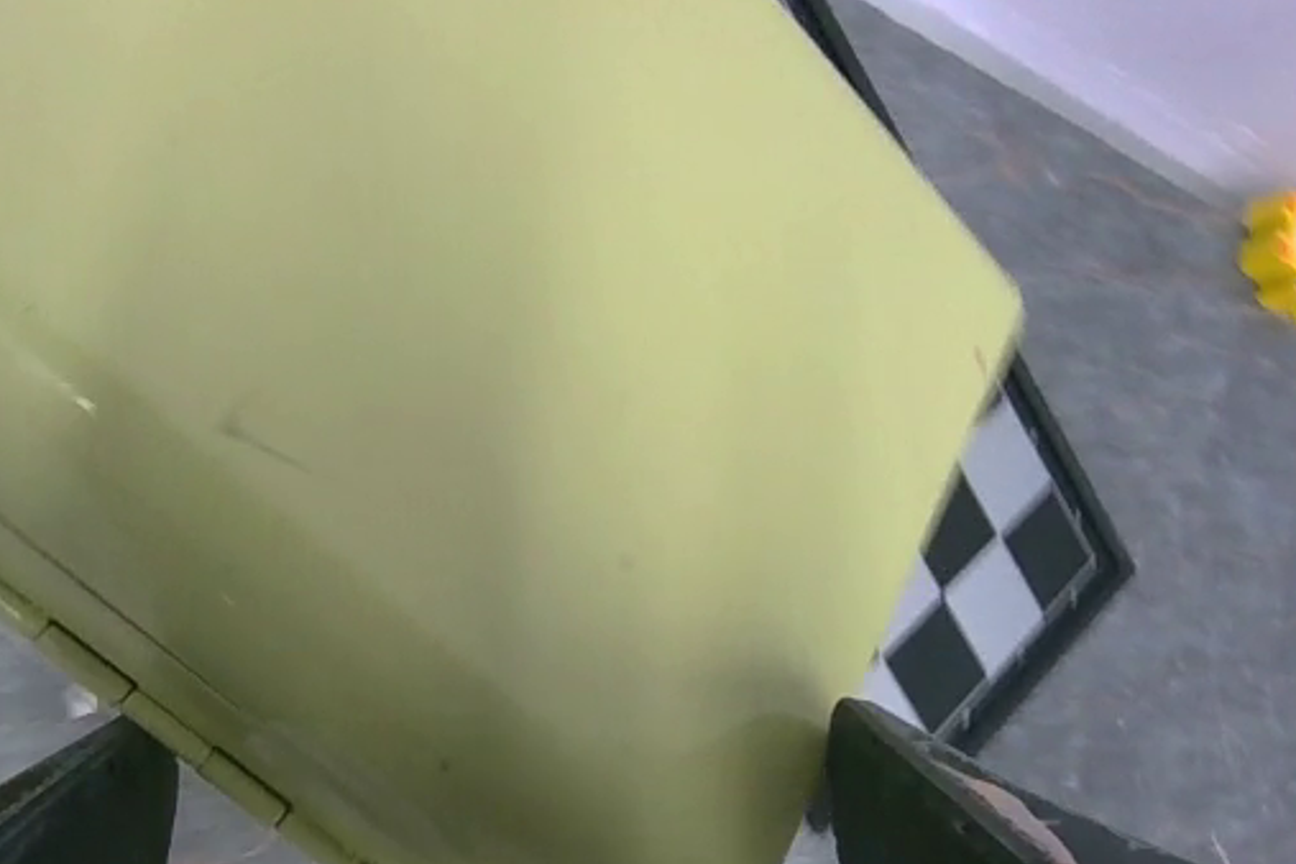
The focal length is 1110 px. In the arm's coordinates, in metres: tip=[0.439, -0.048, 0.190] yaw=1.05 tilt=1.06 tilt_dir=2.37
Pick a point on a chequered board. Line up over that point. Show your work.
Chequered board: at (1003, 576)
Where the gripper would land: (499, 731)
Gap right in the picture ≈ 0.255 m
Gap up in the picture ≈ 0.053 m
Picture right, in the arm's axes = (cos(yaw), sin(yaw)) = (cos(1.05), sin(1.05)) = (0.498, 0.867)
Picture up, in the arm's axes = (-sin(yaw), cos(yaw)) = (-0.867, 0.498)
Move = gap right × picture right + gap up × picture up = 0.255 × (0.498, 0.867) + 0.053 × (-0.867, 0.498) = (0.081, 0.247) m
New position = tip + move = (0.439, -0.048) + (0.081, 0.247) = (0.520, 0.199) m
Length of the move = √(0.081² + 0.247²) = 0.260 m
Lined up before moving (within 0.02 m)? 0.260 ≥ 0.02, so no
